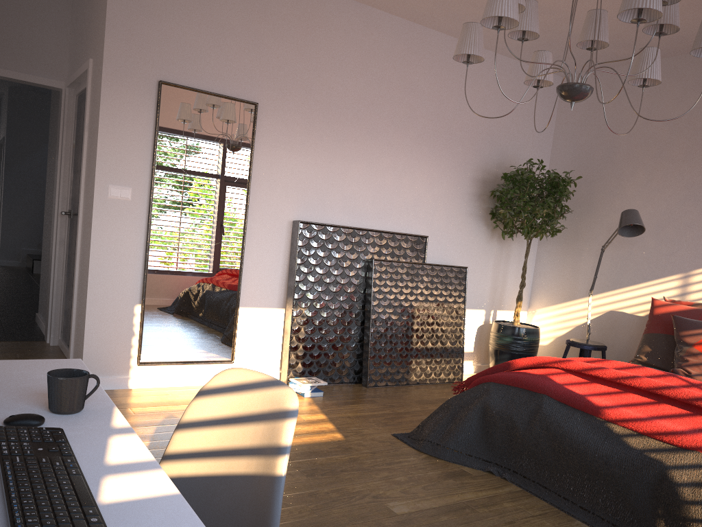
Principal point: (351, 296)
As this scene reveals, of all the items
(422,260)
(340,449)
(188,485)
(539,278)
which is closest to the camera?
(188,485)

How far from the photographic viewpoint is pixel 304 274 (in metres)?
4.54

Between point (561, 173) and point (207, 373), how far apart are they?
150 inches

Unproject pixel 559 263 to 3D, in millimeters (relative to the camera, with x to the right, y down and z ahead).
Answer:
(1995, -317, 5819)

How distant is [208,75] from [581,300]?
376 cm

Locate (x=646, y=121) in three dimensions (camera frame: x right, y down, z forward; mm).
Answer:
(2497, -1486, 5137)

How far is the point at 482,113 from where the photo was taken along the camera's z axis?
539 cm

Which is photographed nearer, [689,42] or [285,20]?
[285,20]

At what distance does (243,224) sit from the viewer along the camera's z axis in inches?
170

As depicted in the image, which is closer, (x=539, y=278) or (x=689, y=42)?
(x=689, y=42)

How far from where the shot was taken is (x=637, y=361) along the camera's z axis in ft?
14.0

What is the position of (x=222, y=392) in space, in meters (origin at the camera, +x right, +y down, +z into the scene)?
(-0.28, 0.21, 1.33)

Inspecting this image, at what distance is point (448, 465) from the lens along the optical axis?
331 cm

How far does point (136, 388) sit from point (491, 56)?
4.03 metres

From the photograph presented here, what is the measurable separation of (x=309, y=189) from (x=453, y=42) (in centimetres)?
185

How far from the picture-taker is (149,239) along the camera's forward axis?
3973mm

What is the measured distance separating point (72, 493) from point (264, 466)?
36 centimetres

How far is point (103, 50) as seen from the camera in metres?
3.67

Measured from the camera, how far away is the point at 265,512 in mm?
1119

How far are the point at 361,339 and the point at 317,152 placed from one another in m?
1.50

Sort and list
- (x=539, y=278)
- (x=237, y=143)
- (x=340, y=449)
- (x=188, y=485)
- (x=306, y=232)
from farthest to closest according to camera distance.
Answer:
1. (x=539, y=278)
2. (x=306, y=232)
3. (x=237, y=143)
4. (x=340, y=449)
5. (x=188, y=485)

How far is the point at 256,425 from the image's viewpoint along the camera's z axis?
1236 mm

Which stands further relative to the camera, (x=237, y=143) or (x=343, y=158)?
(x=343, y=158)
